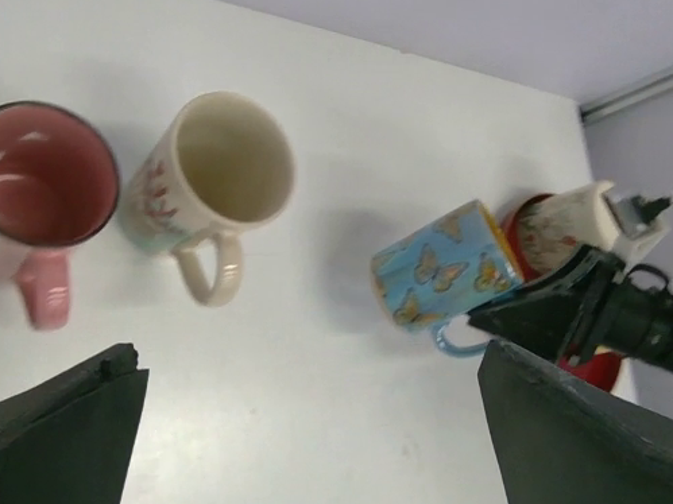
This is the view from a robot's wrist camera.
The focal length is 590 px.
If something struck the white mug near x=219, y=165 on its right as seen in the photo, would the white mug near x=219, y=165 move toward the middle or the edge of the frame?
The edge
Switching this landscape shot to portrait by rotating it 90 degrees to the right, is the blue mug near x=445, y=271 above or below the white mug near x=219, y=165?
Below
Suppose the gripper picks items starting from the bottom of the frame and working up. Which of the blue mug near x=445, y=271 or the white mug near x=219, y=165 does it pick second?
The white mug
